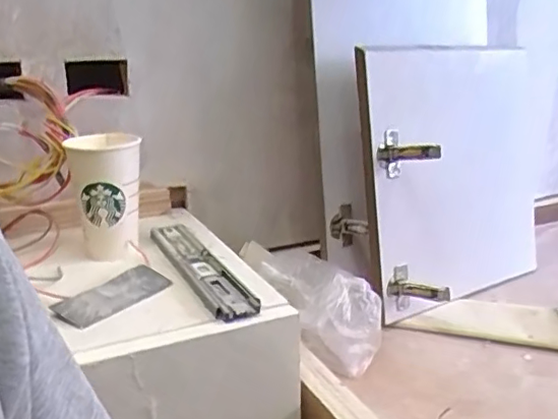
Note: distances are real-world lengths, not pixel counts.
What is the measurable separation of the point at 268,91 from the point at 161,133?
16.4 cm

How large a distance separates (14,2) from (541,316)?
79.3cm

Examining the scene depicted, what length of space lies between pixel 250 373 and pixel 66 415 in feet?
0.949

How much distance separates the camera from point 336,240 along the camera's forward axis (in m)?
0.833

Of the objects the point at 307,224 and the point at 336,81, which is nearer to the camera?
the point at 336,81

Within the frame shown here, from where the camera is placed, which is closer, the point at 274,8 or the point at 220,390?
the point at 220,390

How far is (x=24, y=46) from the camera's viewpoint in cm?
72.6

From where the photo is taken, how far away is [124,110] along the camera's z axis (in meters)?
0.789

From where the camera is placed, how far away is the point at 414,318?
2.574 ft

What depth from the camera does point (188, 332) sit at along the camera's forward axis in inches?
19.92

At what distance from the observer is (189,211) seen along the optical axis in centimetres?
85.9

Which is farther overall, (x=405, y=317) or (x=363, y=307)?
(x=405, y=317)

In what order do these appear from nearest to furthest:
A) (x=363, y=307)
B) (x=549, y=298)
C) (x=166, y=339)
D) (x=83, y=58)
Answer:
(x=166, y=339)
(x=363, y=307)
(x=83, y=58)
(x=549, y=298)

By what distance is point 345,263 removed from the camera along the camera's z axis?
81.5 cm

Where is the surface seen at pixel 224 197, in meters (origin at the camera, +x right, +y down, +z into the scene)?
(-0.092, -0.019, 0.965)

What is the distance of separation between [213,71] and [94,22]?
167mm

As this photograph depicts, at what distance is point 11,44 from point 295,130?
1.290ft

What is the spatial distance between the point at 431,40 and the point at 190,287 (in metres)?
0.462

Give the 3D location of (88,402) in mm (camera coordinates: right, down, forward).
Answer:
(-94, 96, 287)

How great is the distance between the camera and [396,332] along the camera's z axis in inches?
30.62

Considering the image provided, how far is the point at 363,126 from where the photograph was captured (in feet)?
2.428

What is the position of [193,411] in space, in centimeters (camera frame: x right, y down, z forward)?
(-7.7, 18.2, 52.2)

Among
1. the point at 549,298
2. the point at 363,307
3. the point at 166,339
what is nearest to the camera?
the point at 166,339
